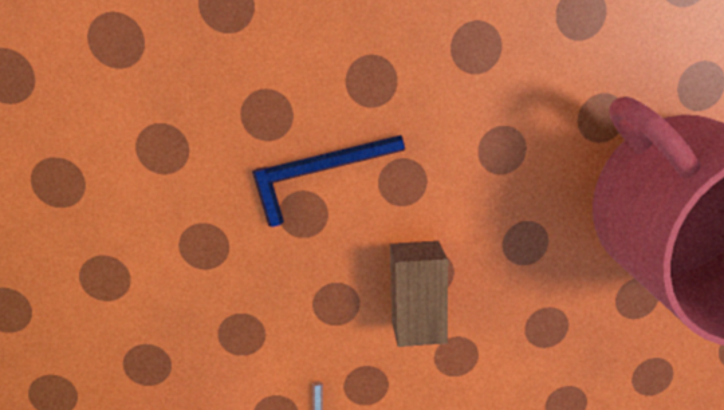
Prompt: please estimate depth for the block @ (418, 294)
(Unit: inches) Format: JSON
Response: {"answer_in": 14.4}

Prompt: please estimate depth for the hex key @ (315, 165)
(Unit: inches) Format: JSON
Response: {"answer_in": 14.4}

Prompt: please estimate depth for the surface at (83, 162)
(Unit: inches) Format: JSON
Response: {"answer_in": 14.4}

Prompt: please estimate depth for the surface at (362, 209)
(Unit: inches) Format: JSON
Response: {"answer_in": 15.0}

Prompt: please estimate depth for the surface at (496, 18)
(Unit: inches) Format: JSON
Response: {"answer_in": 14.1}

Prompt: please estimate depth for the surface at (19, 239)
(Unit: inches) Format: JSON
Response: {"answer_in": 14.7}

